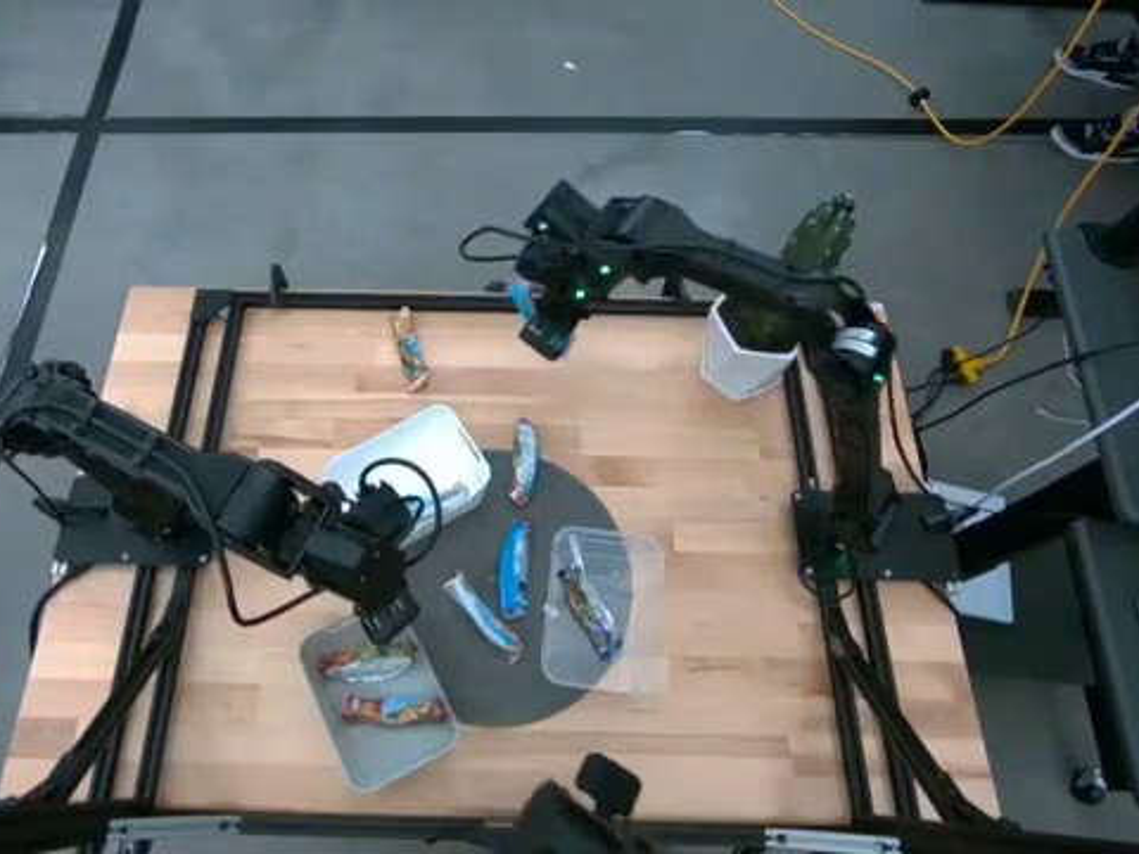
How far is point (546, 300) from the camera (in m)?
0.953
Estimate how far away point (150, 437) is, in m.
0.630
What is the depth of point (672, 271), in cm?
78.2
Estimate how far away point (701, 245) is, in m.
0.758
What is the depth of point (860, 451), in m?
0.839
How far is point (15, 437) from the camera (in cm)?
65.3
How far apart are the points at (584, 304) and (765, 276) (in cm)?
23.8
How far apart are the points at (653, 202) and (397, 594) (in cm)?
47.2
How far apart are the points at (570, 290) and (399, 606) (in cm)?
42.1
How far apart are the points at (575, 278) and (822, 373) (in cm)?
29.5
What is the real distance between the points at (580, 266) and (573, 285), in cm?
2.8
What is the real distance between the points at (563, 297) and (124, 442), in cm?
51.7
